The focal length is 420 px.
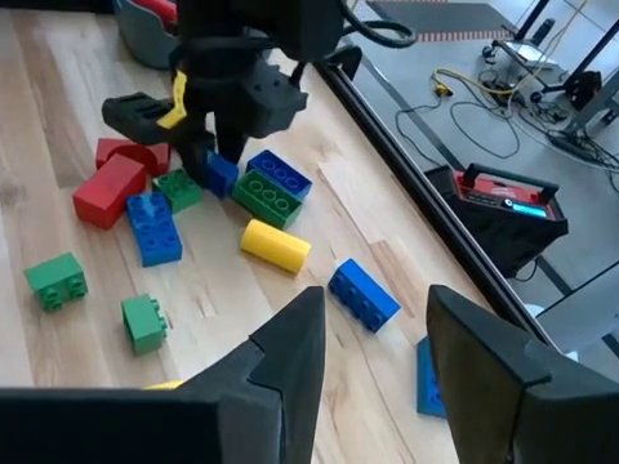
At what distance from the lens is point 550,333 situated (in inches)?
55.93

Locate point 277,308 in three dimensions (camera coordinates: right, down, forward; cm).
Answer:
(-2.7, 6.8, 37.3)

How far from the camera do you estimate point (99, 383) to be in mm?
300

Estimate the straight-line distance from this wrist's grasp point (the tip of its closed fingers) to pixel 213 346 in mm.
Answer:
257

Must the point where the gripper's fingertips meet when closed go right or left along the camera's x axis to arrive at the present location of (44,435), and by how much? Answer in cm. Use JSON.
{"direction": "left", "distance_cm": 3.9}

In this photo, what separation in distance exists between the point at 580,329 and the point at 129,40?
1.484 m

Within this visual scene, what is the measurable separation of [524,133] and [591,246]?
916 millimetres

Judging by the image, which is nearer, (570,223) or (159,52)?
(159,52)

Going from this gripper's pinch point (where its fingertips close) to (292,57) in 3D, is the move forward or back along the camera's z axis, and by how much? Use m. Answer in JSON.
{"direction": "forward", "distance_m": 0.189}

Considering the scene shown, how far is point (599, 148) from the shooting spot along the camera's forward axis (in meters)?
2.845

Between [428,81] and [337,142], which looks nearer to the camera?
[337,142]

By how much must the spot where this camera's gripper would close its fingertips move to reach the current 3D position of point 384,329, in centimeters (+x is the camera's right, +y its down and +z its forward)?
(5.5, 7.2, 28.2)

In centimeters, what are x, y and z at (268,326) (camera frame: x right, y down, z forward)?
(-0.8, 1.8, 8.1)

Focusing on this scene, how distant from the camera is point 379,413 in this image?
34.0 cm

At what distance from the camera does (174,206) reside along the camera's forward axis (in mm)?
395

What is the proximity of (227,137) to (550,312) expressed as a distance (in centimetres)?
143.2

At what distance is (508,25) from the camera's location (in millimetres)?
3607

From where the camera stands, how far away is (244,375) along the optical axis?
63mm

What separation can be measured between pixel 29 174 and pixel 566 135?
10.682 feet

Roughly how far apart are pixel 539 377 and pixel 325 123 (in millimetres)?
523

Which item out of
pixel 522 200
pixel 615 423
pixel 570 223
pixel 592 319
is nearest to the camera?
pixel 615 423

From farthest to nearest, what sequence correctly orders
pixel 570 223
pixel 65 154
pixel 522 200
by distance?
pixel 570 223 → pixel 522 200 → pixel 65 154

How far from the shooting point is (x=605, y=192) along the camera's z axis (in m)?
2.549

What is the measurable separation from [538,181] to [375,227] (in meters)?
1.200

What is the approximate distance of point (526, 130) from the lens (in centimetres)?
273.4

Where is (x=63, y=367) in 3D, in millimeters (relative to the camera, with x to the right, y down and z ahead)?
(-171, 95, 300)
